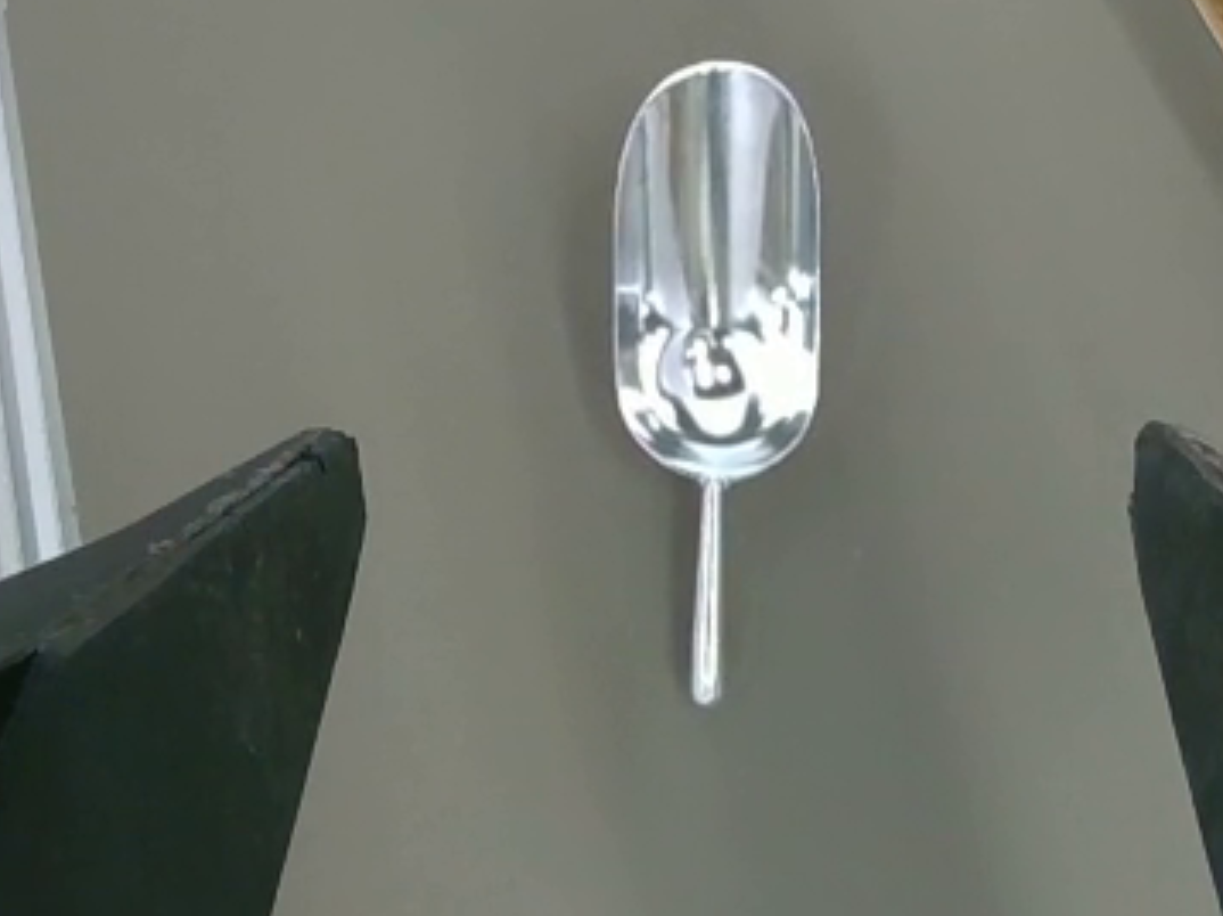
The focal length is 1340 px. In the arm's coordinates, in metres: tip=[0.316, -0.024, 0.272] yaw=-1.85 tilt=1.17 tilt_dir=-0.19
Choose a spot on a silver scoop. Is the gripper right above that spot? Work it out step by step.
Silver scoop: at (719, 182)
Spot straight below the gripper: (924, 601)
Offset right in the image ~ -0.048 m
Offset up in the image ~ 0.111 m
Image right, in the arm's axes = (cos(yaw), sin(yaw)) = (cos(-1.85), sin(-1.85)) = (-0.276, -0.961)
Image up, in the arm's axes = (-sin(yaw), cos(yaw)) = (0.961, -0.276)
Move = offset right * image right + offset up * image up = -0.048 * (-0.276, -0.961) + 0.111 * (0.961, -0.276) = (0.120, 0.015) m
New position = tip + move = (0.316, -0.024) + (0.120, 0.015) = (0.436, -0.009) m
Distance to move = sqrt(0.120**2 + 0.015**2) = 0.121 m
Lined up (within 0.02 m)? 0.121 >= 0.02, so no
